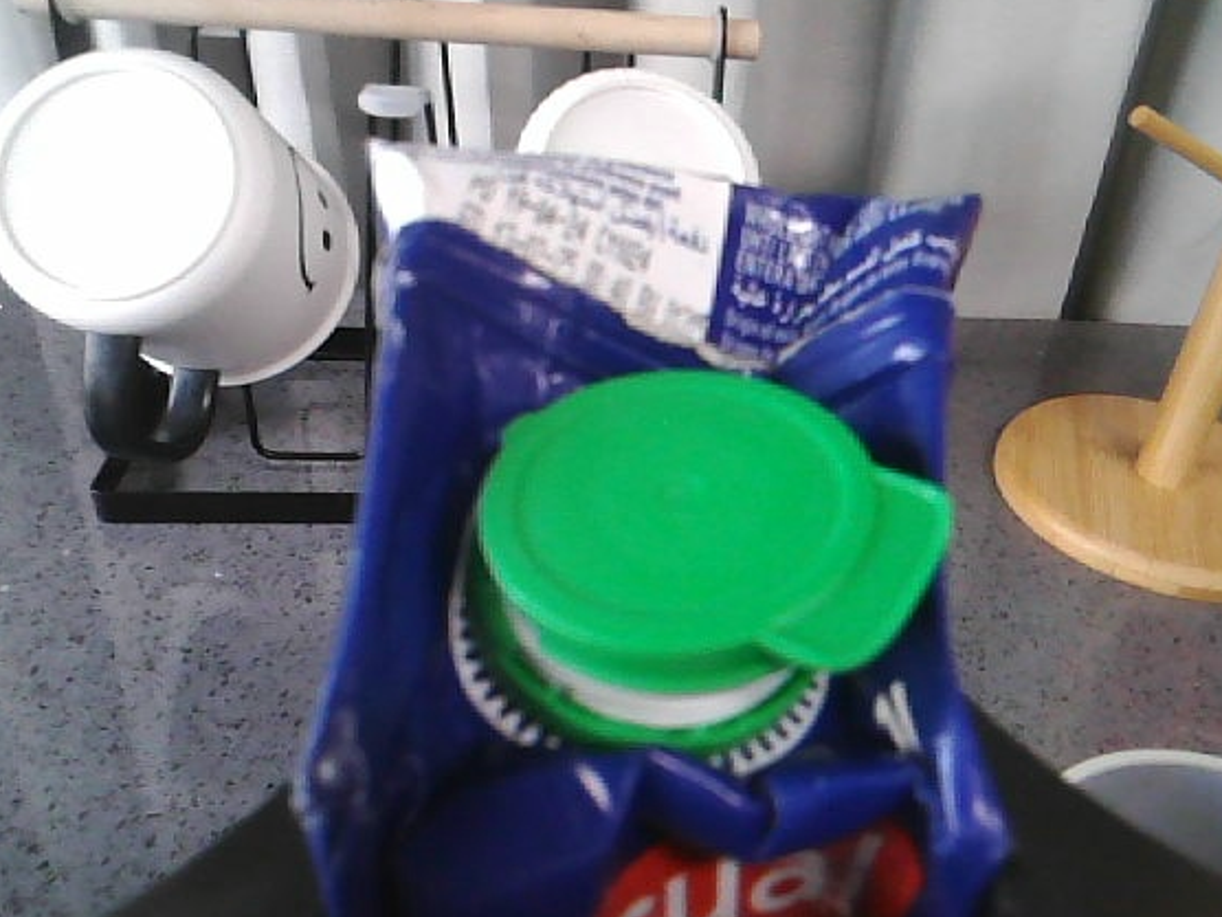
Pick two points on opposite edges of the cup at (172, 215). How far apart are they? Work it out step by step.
Actual span ≈ 8.0 cm
Edge pixels: (51, 315), (274, 132)
Span in the image = √((274 - 51)² + (315 - 132)²) = 288 px
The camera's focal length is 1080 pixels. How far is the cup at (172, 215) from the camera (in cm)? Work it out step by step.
Distance from the camera = focal length · actual span / span in the image = 1080 · 8.0 / 288 = 30.0 cm
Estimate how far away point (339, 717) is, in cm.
6.7
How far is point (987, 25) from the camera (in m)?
0.514
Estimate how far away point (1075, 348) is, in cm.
56.6
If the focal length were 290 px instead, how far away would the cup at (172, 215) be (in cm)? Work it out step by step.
Distance from the camera = focal length · actual span / span in the image = 290 · 8.0 / 288 = 8.1 cm
